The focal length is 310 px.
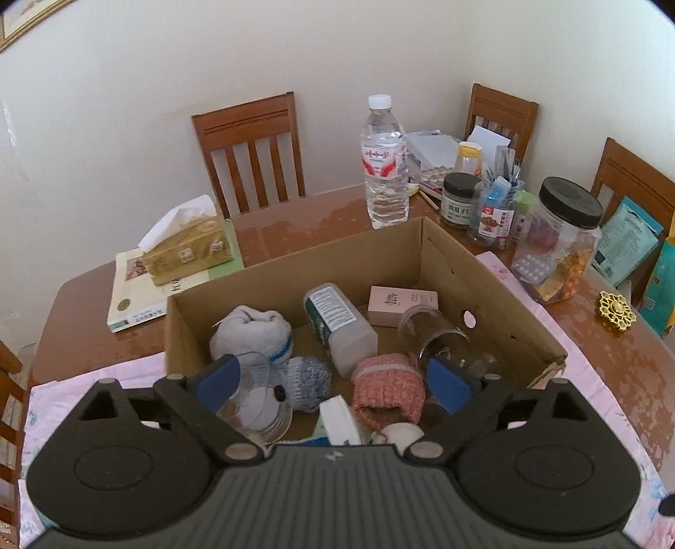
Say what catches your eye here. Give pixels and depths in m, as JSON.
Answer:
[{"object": "pink knitted sock", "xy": [386, 387], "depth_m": 0.252}, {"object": "pink carton", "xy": [403, 300], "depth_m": 0.351}, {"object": "cardboard box", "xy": [295, 258], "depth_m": 0.310}, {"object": "white bottle", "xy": [337, 325], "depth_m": 0.292}]

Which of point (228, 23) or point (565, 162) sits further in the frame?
point (565, 162)

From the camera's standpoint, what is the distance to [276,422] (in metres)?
0.244

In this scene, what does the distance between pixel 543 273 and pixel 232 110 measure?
43.13 inches

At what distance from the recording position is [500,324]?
0.874ft

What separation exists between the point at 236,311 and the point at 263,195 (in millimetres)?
994

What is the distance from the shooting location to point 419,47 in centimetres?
102.5

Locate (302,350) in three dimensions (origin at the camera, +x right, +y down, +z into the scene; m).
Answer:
(-0.036, 0.075, 0.350)

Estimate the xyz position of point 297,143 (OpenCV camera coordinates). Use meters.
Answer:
(-0.140, -0.538, 1.115)

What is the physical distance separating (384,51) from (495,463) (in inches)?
54.48

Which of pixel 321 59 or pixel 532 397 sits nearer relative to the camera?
pixel 532 397

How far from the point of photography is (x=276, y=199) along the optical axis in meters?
1.243

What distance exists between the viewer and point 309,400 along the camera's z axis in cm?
27.2

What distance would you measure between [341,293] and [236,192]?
98.5 cm

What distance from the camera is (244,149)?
3.564 ft

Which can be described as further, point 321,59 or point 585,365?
point 321,59

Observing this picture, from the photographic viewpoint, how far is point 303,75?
1.001 metres

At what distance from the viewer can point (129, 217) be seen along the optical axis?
1.096 meters
